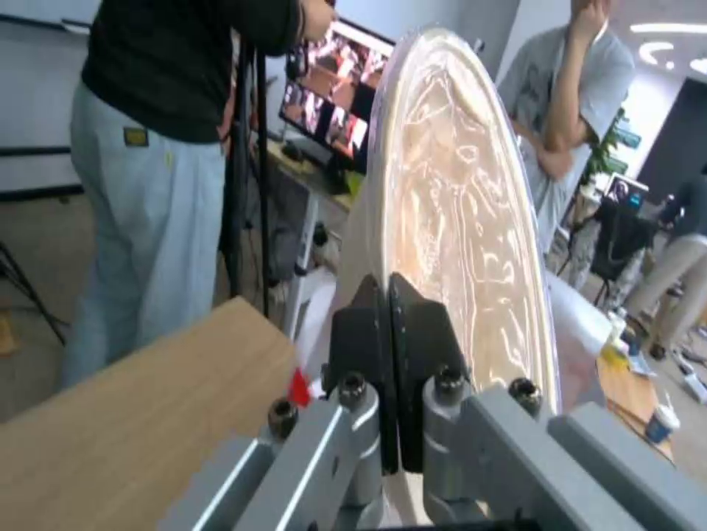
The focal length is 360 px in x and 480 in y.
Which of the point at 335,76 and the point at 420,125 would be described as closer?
the point at 420,125

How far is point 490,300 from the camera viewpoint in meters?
0.22

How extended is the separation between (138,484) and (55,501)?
0.07m

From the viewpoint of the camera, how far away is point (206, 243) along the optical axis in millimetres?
892

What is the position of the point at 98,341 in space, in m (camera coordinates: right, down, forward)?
(-0.746, 0.163, 1.044)

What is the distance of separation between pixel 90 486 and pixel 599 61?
59.59 inches

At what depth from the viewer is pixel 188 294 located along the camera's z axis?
910 mm

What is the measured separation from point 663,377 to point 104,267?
11.698 feet

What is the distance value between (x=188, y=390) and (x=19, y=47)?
7.265 feet

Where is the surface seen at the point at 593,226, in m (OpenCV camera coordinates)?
(2.030, -0.259, 2.979)

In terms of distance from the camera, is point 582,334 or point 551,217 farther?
point 551,217

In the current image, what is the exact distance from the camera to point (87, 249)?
72.23 inches

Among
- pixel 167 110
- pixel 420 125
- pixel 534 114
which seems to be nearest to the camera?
pixel 420 125

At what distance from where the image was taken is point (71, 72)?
2038mm

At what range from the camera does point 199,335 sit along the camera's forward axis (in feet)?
1.95

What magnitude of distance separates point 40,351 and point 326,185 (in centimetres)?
121.3

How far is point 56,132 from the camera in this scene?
2.10m

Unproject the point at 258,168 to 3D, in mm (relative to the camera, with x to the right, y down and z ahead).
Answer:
(-315, -250, 1199)

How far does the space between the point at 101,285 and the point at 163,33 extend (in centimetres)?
58.5

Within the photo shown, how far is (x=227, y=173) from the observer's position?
3.252ft

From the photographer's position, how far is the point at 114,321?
1.04 metres

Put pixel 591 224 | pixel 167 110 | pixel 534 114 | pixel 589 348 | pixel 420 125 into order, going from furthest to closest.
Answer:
pixel 591 224 → pixel 534 114 → pixel 167 110 → pixel 589 348 → pixel 420 125

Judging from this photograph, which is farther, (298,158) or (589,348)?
(298,158)
